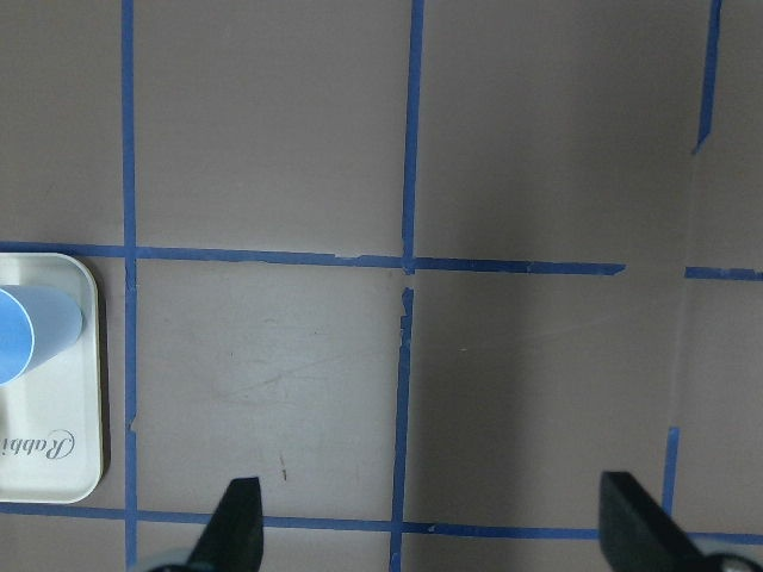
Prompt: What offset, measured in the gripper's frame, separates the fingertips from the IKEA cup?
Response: 27.1cm left / 0.4cm up / 25.1cm forward

